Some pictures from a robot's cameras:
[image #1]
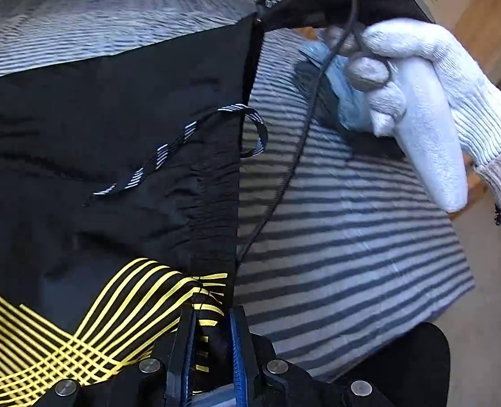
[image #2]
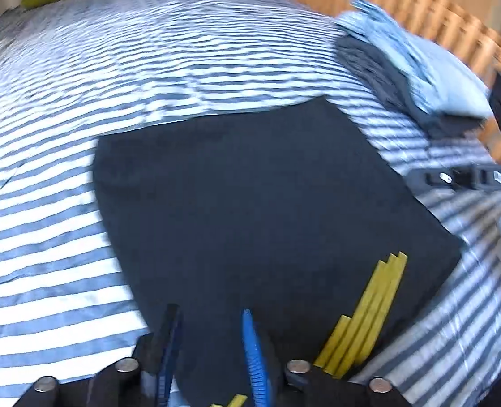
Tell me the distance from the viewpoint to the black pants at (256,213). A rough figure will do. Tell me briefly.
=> Looks like 21 cm.
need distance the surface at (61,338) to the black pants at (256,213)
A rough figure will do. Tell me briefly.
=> ~17 cm
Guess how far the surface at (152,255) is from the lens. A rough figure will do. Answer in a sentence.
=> The surface at (152,255) sits about 18 cm away.
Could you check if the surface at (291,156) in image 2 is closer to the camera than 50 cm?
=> yes
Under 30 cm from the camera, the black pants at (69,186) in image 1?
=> yes
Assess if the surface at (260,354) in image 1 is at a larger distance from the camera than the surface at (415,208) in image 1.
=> no
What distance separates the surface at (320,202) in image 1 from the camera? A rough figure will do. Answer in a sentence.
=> The camera is 37 cm from the surface at (320,202) in image 1.
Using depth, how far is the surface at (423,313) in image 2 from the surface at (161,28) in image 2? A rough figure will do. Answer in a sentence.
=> It's about 63 cm.
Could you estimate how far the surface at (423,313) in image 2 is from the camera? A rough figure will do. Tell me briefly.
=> Maybe 19 cm.
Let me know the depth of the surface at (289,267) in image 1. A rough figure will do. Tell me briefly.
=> 29 cm from the camera.
